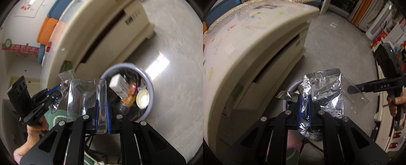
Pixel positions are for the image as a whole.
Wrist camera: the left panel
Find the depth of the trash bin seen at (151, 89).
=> From the lens, the trash bin seen at (151, 89) is about 7.9 in away.
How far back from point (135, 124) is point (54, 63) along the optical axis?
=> Measured from the camera, point (54, 63) sits behind point (135, 124) by 7.4 in.
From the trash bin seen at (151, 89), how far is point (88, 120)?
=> The Euclidean distance from the trash bin seen at (151, 89) to point (88, 120) measures 8.1 in.
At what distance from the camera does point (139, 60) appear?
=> From where the picture was taken, point (139, 60) is about 18.2 in away.
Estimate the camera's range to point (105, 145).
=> The estimated depth of point (105, 145) from the camera is 22.7 in.
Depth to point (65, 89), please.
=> Seen from the camera, point (65, 89) lies at a depth of 6.5 in.
